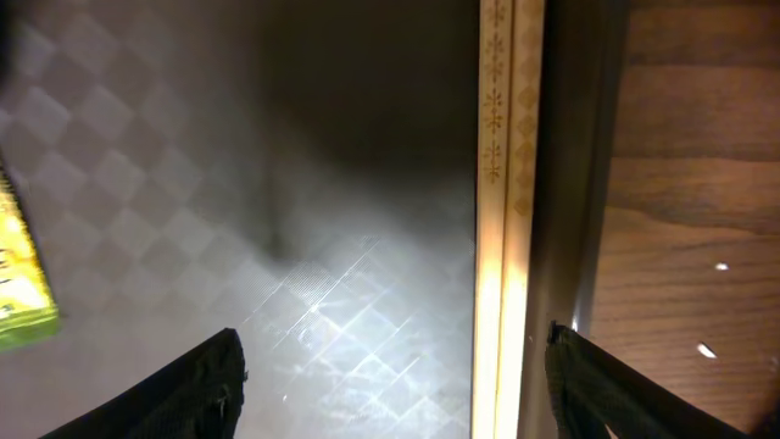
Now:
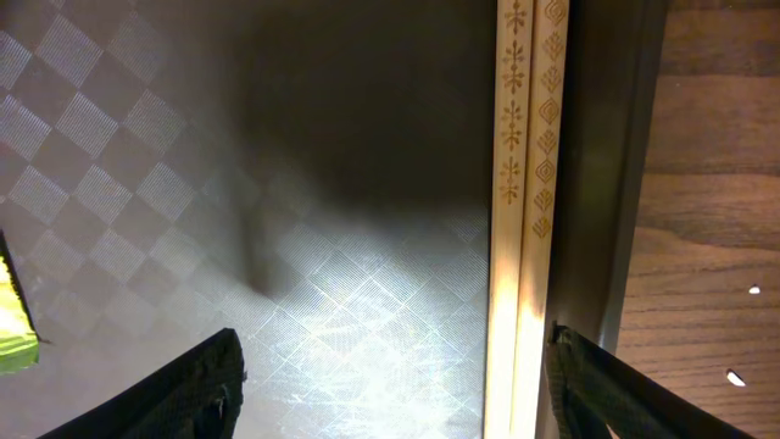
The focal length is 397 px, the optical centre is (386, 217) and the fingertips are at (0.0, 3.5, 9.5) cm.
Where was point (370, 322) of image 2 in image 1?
[366, 296]
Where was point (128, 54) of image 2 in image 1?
[143, 46]
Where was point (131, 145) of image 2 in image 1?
[145, 131]
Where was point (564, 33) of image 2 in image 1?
[539, 27]
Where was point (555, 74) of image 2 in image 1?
[531, 65]
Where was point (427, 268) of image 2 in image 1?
[418, 245]
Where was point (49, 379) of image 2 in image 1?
[67, 350]
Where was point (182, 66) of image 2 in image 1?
[192, 58]
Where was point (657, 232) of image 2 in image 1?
[630, 212]
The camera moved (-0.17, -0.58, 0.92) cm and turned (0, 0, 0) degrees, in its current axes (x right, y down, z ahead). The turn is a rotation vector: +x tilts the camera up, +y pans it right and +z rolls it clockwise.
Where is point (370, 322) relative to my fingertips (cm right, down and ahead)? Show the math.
In image 1: (366, 296)
Lens distortion: small
With the camera's turn undone = (366, 296) rotated by (0, 0, 0) degrees = (366, 296)
Shift in y = 296 - 322 = -26 px
Pixels from centre = 296 - 217 = 79 px
Depth = (focal length × move down - pixels from centre × move ahead) / shift = (397 × (-0.58) - 79 × 0.92) / (-26) = (-230.26 - 72.68) / (-26) = -302.94 / (-26) = 11.7 cm
Right of the camera = (x - centre x) × depth / focal length = (370 - 386) × 11.7 / 397 = -0.5 cm
Down from the camera = (y - centre y) × depth / focal length = (322 - 217) × 11.7 / 397 = 3.1 cm
From the fingertips = (right, down, depth) - fingertips = (-0.5, 3.1, 11.7) - (0.0, 3.5, 9.5) = (-0.5, -0.4, 2.2) cm
Between the fingers? no
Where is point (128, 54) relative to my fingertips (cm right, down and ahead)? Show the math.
In image 1: (143, 46)
Lens distortion: small
With the camera's turn undone = (143, 46) rotated by (0, 0, 0) degrees = (143, 46)
Shift in x = 143 - 128 = 15 px
Pixels from centre = 143 - 386 = -243 px
Depth = (focal length × move right - pixels from centre × move ahead) / shift = (397 × (-0.17) - (-243) × 0.92) / 15 = (-67.49 - (-223.56)) / 15 = 156.07 / 15 = 10.4 cm
Right of the camera = (x - centre x) × depth / focal length = (128 - 386) × 10.4 / 397 = -6.8 cm
Down from the camera = (y - centre y) × depth / focal length = (54 - 217) × 10.4 / 397 = -4.3 cm
From the fingertips = (right, down, depth) - fingertips = (-6.8, -4.3, 10.4) - (0.0, 3.5, 9.5) = (-6.8, -7.8, 0.9) cm
Between the fingers? no
